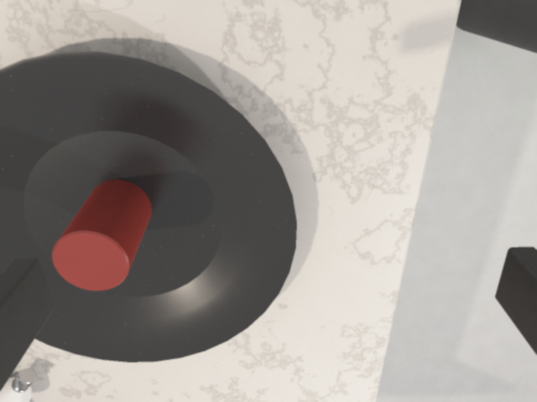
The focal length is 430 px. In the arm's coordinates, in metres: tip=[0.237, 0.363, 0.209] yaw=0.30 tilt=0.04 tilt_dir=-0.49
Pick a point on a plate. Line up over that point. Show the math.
Plate: at (187, 180)
Going straight down, the gripper lands at: (259, 81)
Error right in the image ≈ -0.043 m
Error up in the image ≈ -0.053 m
Image right, in the arm's axes = (cos(yaw), sin(yaw)) = (cos(0.30), sin(0.30)) = (0.955, 0.296)
Image up, in the arm's axes = (-sin(yaw), cos(yaw)) = (-0.296, 0.955)
Move = error right × image right + error up × image up = -0.043 × (0.955, 0.296) + (-0.053) × (-0.296, 0.955) = (-0.025, -0.063) m
Target = tip + move = (0.237, 0.363) + (-0.025, -0.063) = (0.212, 0.300) m
Length of the move = √((-0.025)² + (-0.063)²) = 0.068 m
Lined up to begin with (within 0.02 m)? 0.068 ≥ 0.02, so no
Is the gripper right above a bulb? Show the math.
Bulb: at (18, 387)
Going straight down, the gripper lands at: (259, 81)
Error right in the image ≈ -0.177 m
Error up in the image ≈ -0.202 m
Image right, in the arm's axes = (cos(yaw), sin(yaw)) = (cos(0.30), sin(0.30)) = (0.955, 0.296)
Image up, in the arm's axes = (-sin(yaw), cos(yaw)) = (-0.296, 0.955)
Move = error right × image right + error up × image up = -0.177 × (0.955, 0.296) + (-0.202) × (-0.296, 0.955) = (-0.109, -0.245) m
Target = tip + move = (0.237, 0.363) + (-0.109, -0.245) = (0.128, 0.118) m
Length of the move = √((-0.109)² + (-0.245)²) = 0.268 m
Lined up (within 0.02 m)? 0.268 ≥ 0.02, so no
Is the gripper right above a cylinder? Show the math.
Cylinder: at (103, 236)
Going straight down, the gripper lands at: (259, 81)
Error right in the image ≈ -0.074 m
Error up in the image ≈ -0.053 m
Image right, in the arm's axes = (cos(yaw), sin(yaw)) = (cos(0.30), sin(0.30)) = (0.955, 0.296)
Image up, in the arm's axes = (-sin(yaw), cos(yaw)) = (-0.296, 0.955)
Move = error right × image right + error up × image up = -0.074 × (0.955, 0.296) + (-0.053) × (-0.296, 0.955) = (-0.055, -0.073) m
Target = tip + move = (0.237, 0.363) + (-0.055, -0.073) = (0.182, 0.290) m
Length of the move = √((-0.055)² + (-0.073)²) = 0.091 m
Lined up (within 0.02 m)? 0.091 ≥ 0.02, so no
